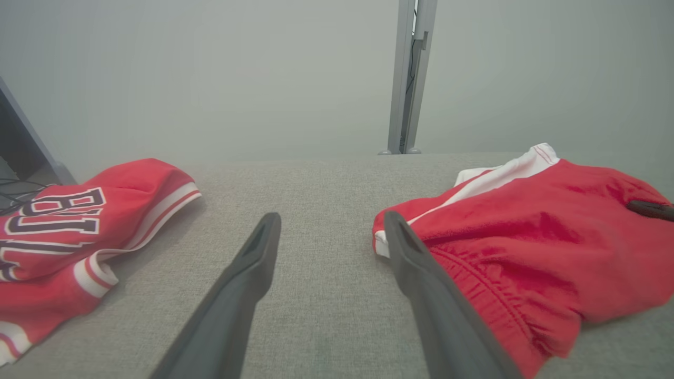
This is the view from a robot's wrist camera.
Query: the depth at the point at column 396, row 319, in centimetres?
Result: 16.8 centimetres or so.
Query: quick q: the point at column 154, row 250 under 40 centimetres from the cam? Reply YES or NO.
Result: YES
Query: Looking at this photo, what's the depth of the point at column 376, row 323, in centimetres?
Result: The point at column 376, row 323 sits about 16.7 centimetres away.
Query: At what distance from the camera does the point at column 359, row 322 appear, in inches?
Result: It's about 6.6 inches away.
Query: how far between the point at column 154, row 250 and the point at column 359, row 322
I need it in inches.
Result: Somewhere around 7.7 inches.
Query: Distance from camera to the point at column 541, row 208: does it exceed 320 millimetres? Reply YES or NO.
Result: NO
